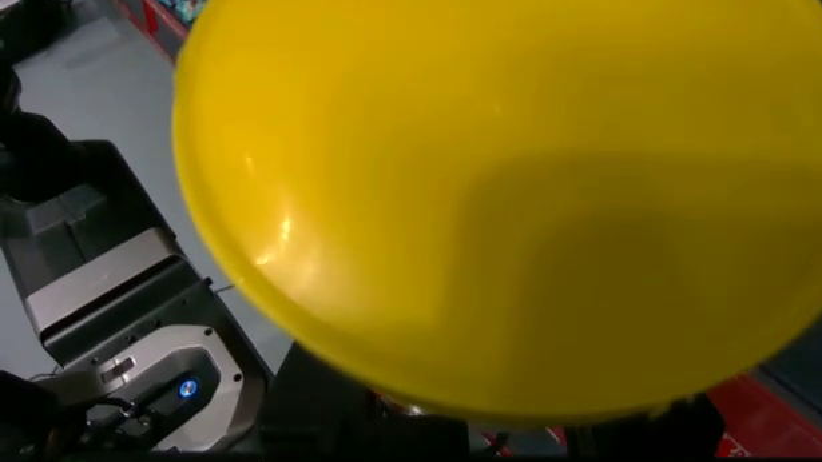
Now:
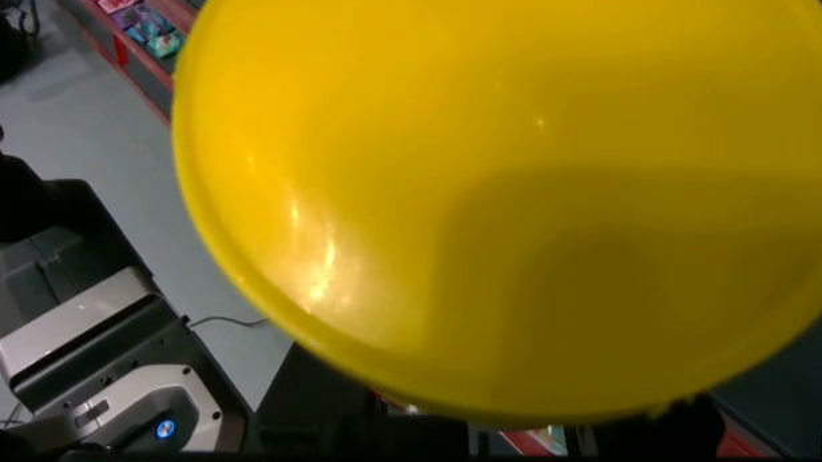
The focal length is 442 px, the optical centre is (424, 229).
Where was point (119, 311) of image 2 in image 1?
[143, 271]
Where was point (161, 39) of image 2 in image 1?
[188, 2]
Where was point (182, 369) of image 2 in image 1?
[204, 330]
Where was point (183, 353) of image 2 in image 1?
[205, 314]
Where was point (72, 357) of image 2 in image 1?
[99, 314]
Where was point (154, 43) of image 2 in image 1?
[182, 7]
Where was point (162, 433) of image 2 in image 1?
[185, 392]
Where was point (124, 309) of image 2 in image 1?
[148, 269]
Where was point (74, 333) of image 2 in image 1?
[100, 291]
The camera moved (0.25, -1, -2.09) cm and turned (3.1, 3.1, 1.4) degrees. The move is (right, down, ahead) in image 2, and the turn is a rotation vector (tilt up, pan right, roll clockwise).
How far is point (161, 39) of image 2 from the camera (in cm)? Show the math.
Same point in image 1: (188, 2)
Lens distortion: small
Corrected for the turn = (188, 2) rotated by (-3.1, -3.1, -1.4) degrees = (158, 31)
Parallax in y = 31 - 39 = -8 px, too small to triangulate
Depth by eye ~ 123.4 cm
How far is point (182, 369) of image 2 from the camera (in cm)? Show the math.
Same point in image 1: (204, 330)
Lens distortion: small
Corrected for the turn = (204, 330) rotated by (-3.1, -3.1, -1.4) degrees = (173, 365)
Parallax in x = 173 - 182 = -9 px, too small to triangulate
Depth by eye ~ 44.6 cm
